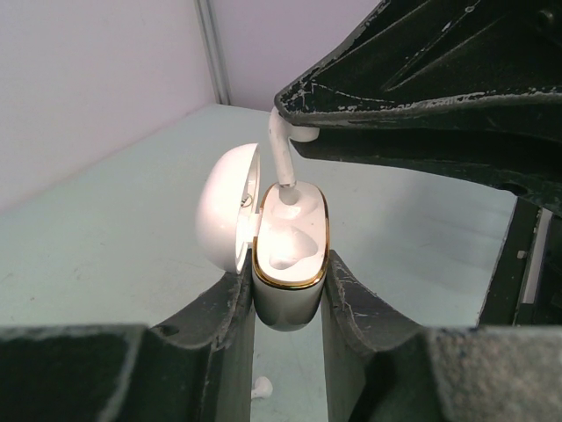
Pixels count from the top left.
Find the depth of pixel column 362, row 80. Around 11.9 cm.
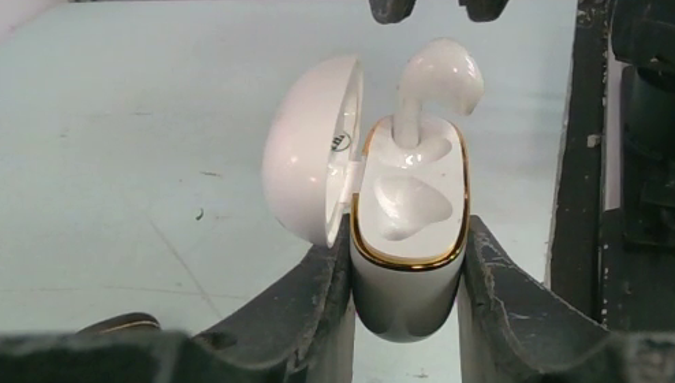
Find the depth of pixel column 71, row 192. Around 51.2 cm.
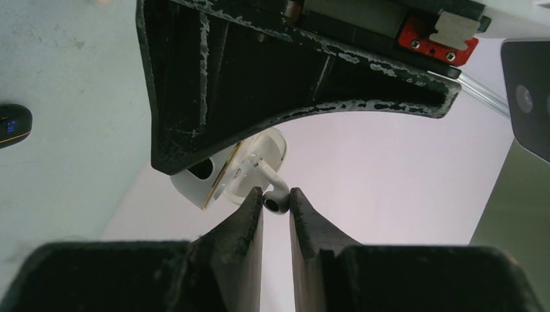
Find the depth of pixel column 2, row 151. Around 31.3 cm.
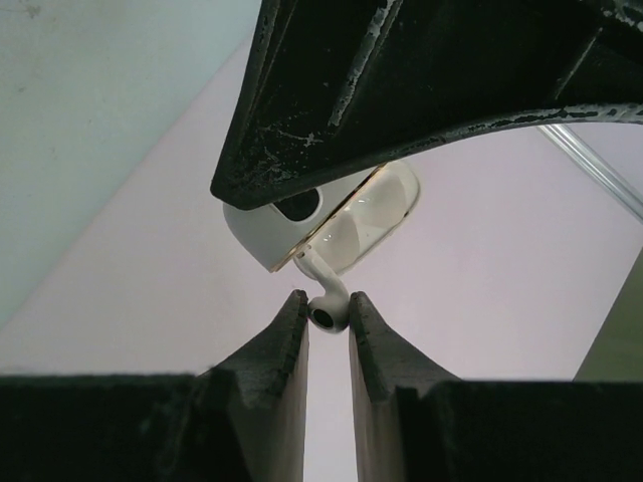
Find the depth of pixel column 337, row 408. Around 77.5 cm.
